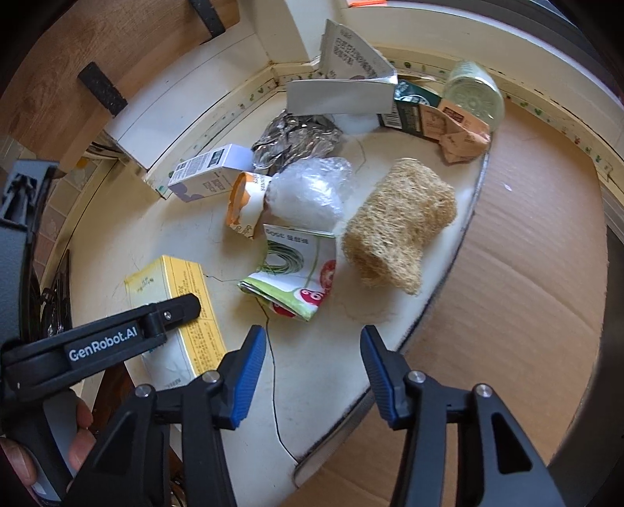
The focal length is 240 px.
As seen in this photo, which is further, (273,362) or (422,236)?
(273,362)

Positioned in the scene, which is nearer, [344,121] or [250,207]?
[250,207]

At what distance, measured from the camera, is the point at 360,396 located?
0.134m

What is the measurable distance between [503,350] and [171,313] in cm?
21.1

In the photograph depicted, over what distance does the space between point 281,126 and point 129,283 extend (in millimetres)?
193

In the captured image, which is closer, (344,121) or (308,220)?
(308,220)

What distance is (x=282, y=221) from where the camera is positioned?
0.193 m

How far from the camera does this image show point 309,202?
149 mm

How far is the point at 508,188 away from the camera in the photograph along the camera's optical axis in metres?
0.140

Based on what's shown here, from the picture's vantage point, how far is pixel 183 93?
22.7cm

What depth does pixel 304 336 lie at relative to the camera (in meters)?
0.159

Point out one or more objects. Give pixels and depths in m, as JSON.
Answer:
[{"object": "folded green-and-white printed packet", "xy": [293, 273], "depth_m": 0.175}]

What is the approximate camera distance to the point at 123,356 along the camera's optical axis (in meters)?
0.071

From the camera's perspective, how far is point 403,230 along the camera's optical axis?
4.83 inches

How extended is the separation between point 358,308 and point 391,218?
0.064m

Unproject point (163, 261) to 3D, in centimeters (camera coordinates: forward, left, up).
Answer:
(16.3, 11.8, 0.6)

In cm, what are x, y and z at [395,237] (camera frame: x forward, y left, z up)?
(12.0, -4.3, 1.6)

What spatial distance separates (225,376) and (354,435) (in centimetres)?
9.2
